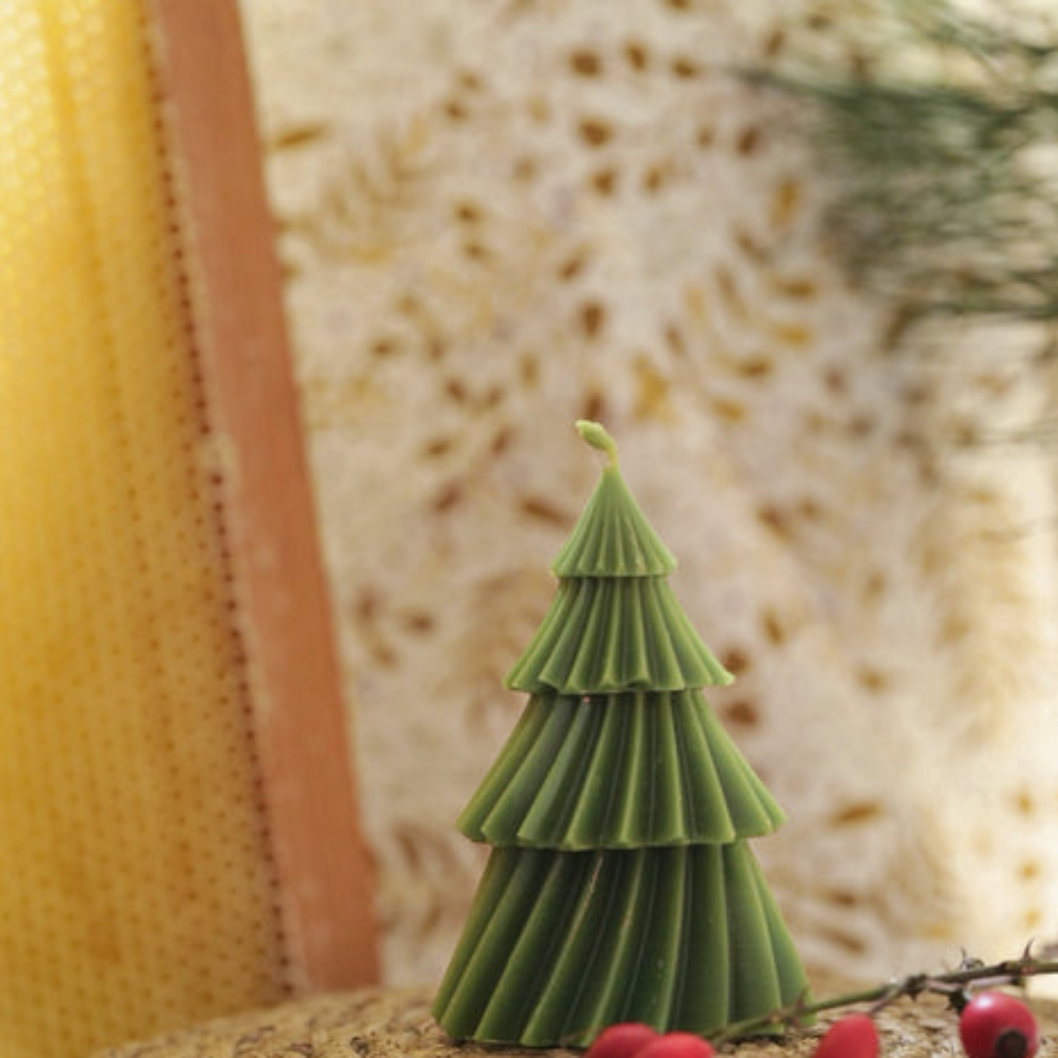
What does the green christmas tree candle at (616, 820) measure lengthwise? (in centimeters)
11.0 centimeters.
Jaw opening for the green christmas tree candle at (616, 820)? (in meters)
0.060 meters.
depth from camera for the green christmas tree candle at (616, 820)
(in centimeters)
47.2 centimeters.
